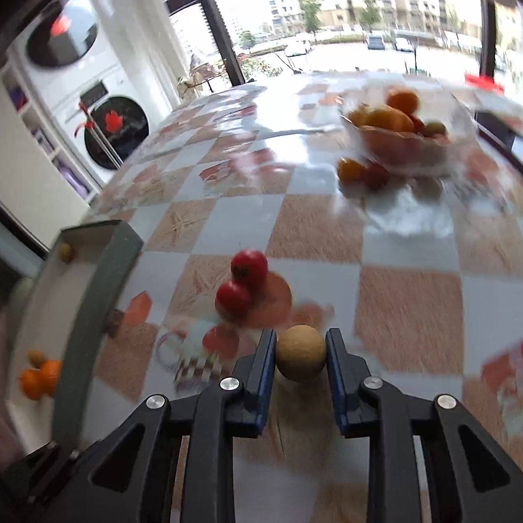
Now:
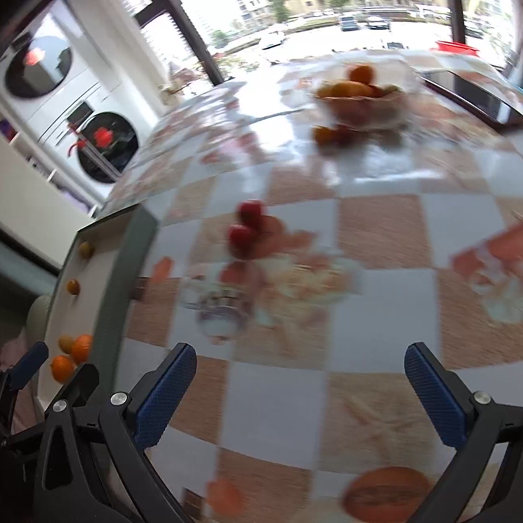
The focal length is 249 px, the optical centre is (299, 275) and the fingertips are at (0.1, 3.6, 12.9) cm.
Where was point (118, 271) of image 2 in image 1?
[91, 297]
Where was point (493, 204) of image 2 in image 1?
out of view
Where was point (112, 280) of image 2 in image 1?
[85, 305]
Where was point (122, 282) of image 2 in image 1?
[95, 314]
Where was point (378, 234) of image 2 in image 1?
[404, 322]
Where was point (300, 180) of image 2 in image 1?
[315, 227]
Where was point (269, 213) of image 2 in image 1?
[273, 269]
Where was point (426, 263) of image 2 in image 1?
[456, 369]
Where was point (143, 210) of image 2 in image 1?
[126, 227]
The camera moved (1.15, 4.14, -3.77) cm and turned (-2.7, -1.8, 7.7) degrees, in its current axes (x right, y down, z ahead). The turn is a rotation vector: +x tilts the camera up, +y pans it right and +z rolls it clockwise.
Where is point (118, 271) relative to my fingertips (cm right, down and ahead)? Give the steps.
Match in image 1: (91, 297)
Lens distortion: too large to triangulate
Estimated depth ≈ 19.6 cm
Right of the camera ≈ -17.8 cm
Down from the camera ≈ -0.3 cm
From the fingertips = (right, down, depth) - fingertips = (-17.8, -0.3, 19.6) - (0.1, 3.6, 12.9) = (-17.9, -3.9, 6.7) cm
Is that point where the fingertips would close? no
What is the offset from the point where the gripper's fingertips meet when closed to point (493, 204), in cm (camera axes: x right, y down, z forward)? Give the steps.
Match in image 1: out of view, so can't triangulate
Estimated depth ≈ 14.4 cm
Right of the camera ≈ 15.0 cm
Down from the camera ≈ -5.5 cm
From the fingertips = (right, down, depth) - fingertips = (15.0, -5.5, 14.4) - (0.1, 3.6, 12.9) = (14.9, -9.1, 1.5) cm
Is that point where the fingertips would close? no
